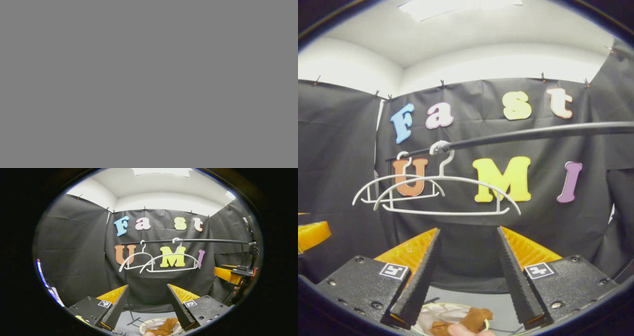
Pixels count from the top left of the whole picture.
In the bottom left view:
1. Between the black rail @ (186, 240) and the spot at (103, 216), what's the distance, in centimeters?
Approx. 125 cm
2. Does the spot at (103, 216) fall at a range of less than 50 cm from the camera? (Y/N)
N
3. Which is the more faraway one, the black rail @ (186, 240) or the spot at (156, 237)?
The spot at (156, 237)
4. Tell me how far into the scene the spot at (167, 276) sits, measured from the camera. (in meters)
Approx. 0.86 m
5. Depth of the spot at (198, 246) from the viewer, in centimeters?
Approx. 82 cm
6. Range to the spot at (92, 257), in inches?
Approx. 29 in
